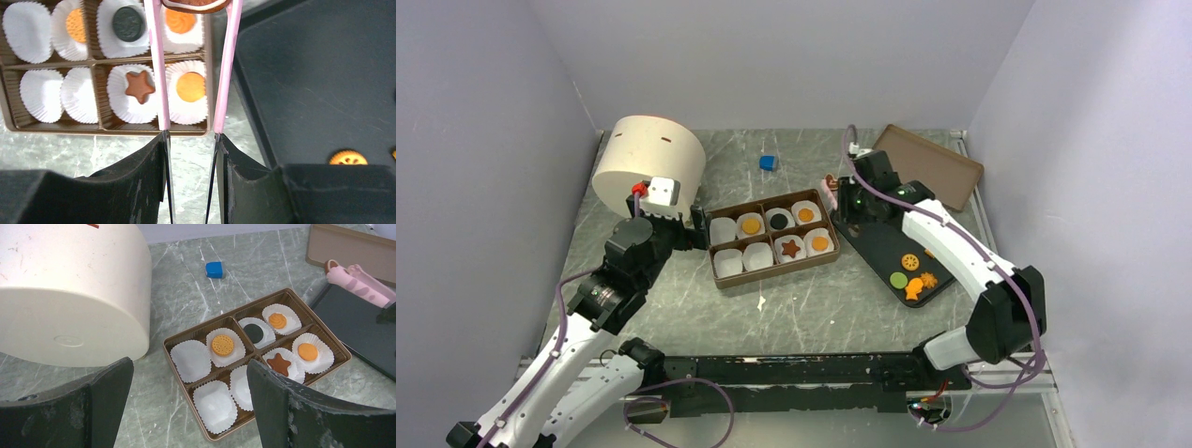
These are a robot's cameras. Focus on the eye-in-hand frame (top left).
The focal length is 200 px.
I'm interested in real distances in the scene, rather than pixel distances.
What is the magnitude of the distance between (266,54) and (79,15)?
271mm

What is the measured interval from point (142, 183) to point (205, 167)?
9.86 inches

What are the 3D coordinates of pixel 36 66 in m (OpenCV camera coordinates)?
(-0.243, -0.066, 0.295)

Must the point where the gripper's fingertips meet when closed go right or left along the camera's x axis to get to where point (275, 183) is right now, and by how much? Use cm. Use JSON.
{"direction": "right", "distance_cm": 2.0}

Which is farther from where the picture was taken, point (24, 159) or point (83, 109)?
point (24, 159)

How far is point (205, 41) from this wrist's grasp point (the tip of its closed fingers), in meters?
0.121

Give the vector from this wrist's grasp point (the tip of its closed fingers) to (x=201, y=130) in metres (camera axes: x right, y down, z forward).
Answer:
(0.006, 0.006, 0.108)

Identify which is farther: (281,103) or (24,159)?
(24,159)

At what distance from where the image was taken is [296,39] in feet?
0.838

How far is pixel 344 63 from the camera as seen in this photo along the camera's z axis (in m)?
0.250

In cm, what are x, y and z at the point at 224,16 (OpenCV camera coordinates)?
(3.0, -12.5, 26.7)

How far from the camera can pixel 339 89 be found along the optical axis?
10.15 inches

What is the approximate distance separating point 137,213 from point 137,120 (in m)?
0.247

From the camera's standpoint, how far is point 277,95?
275 millimetres

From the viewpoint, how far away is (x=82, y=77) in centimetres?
31.9

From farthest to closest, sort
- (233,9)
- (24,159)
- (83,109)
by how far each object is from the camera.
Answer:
(24,159) → (83,109) → (233,9)

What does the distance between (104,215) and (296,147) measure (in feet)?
0.921

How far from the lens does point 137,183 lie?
7.3 centimetres

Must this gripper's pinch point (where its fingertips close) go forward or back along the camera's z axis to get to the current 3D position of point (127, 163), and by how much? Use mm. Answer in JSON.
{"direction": "back", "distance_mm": 60}

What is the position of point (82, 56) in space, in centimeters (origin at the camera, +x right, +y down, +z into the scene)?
(-18.1, -8.4, 30.7)

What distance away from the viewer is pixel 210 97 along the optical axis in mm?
246

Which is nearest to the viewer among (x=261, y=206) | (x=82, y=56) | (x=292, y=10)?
(x=261, y=206)

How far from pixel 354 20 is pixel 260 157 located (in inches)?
8.25

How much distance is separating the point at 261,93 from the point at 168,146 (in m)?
0.183

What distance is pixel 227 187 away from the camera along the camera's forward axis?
0.081 m

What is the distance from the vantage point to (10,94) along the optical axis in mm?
308

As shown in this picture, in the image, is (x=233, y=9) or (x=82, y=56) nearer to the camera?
(x=233, y=9)
